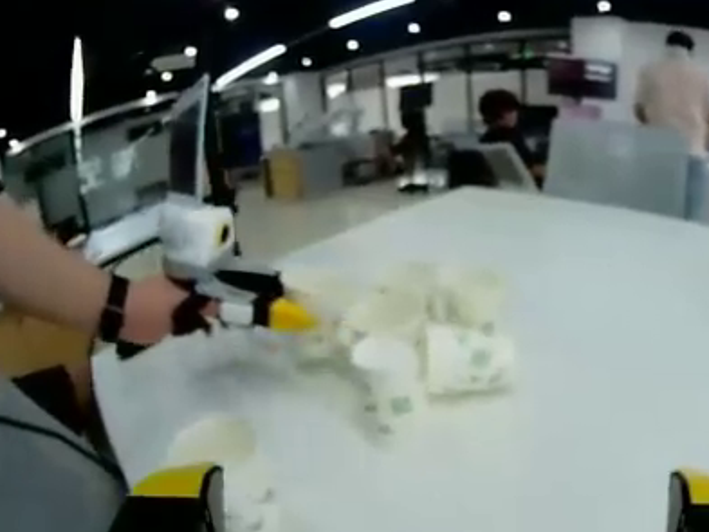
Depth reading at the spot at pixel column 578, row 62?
approximately 8ft

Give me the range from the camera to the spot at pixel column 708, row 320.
approximately 1ft

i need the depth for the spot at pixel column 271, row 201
approximately 19ft

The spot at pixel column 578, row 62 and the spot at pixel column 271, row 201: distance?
approximately 15ft

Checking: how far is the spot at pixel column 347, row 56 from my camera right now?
approximately 18ft

